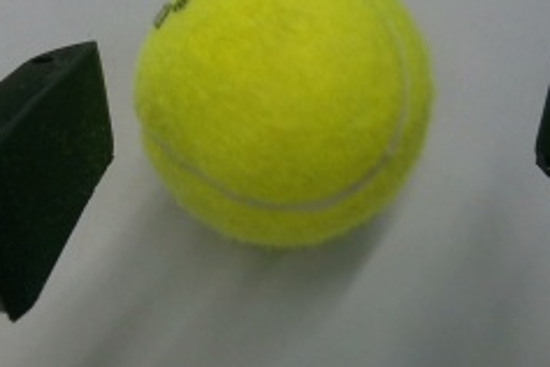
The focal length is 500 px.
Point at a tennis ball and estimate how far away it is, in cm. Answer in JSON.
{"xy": [284, 82], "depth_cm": 8.4}
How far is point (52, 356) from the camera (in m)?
0.117
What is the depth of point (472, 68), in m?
0.166
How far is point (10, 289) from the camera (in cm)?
6.8
